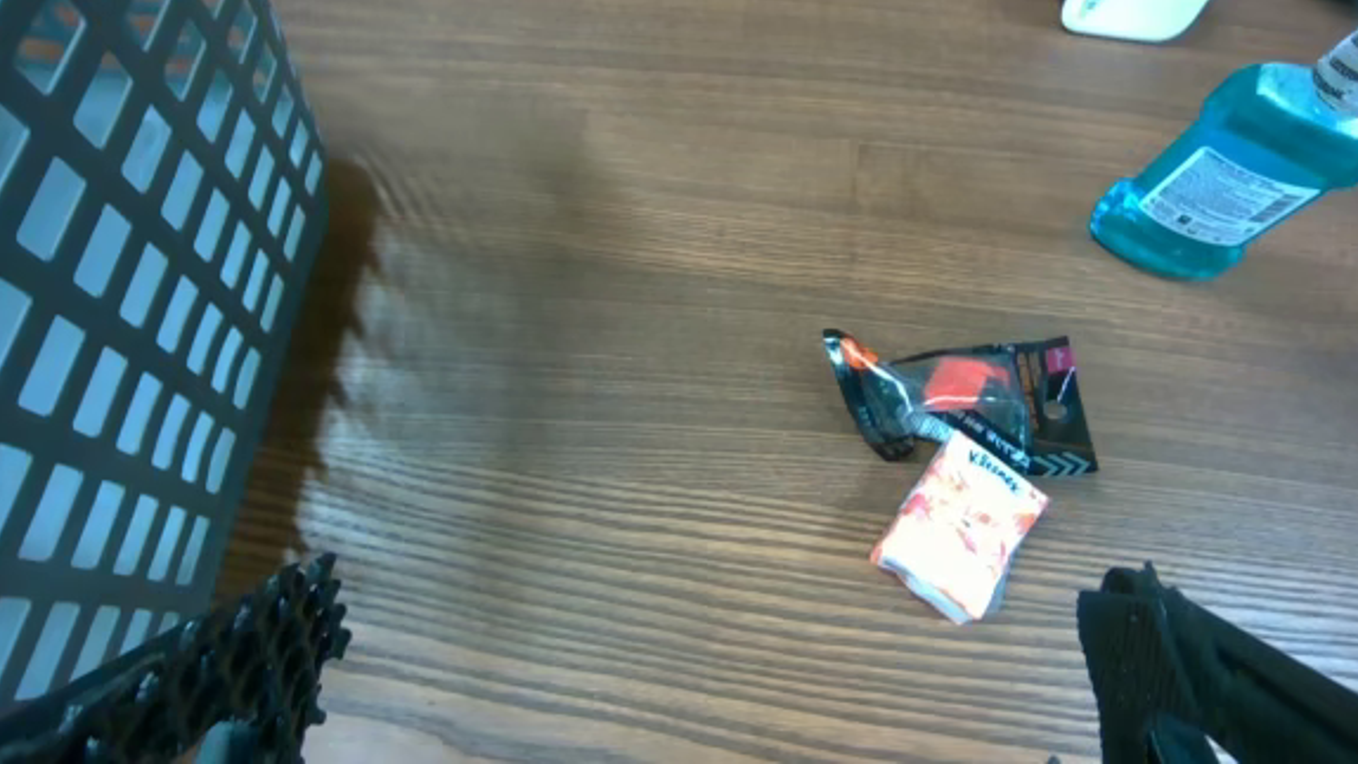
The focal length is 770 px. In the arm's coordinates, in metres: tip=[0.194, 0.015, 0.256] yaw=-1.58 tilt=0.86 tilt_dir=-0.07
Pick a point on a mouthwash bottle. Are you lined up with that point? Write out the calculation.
Mouthwash bottle: at (1292, 136)
Going straight down, the gripper lands at: (662, 651)
Gap right in the picture ≈ 0.266 m
Gap up in the picture ≈ 0.208 m
Picture right, in the arm's axes = (cos(yaw), sin(yaw)) = (cos(-1.58), sin(-1.58)) = (-0.009, -1.000)
Picture up, in the arm's axes = (-sin(yaw), cos(yaw)) = (1.000, -0.009)
Move = gap right × picture right + gap up × picture up = 0.266 × (-0.009, -1.000) + 0.208 × (1.000, -0.009) = (0.206, -0.268) m
Goal = tip + move = (0.194, 0.015) + (0.206, -0.268) = (0.400, -0.253) m
Distance to move = √(0.206² + (-0.268)²) = 0.338 m
Lined up (within 0.02 m)? 0.338 ≥ 0.02, so no
